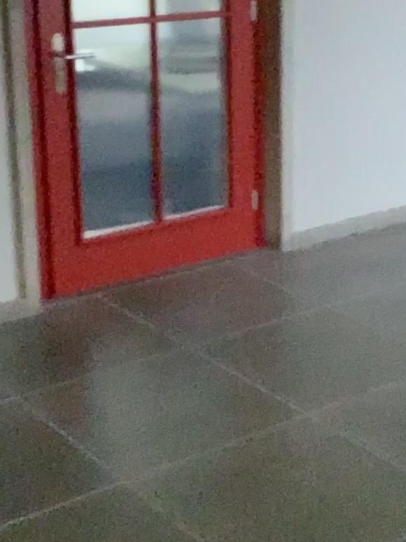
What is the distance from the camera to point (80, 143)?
467 centimetres

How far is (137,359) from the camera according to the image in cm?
408

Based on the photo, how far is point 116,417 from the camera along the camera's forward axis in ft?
12.0

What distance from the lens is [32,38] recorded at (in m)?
4.32

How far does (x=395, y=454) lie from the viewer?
3.37 meters

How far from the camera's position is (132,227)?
4914mm

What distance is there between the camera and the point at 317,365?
158 inches

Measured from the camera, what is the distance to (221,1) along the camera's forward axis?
4775mm
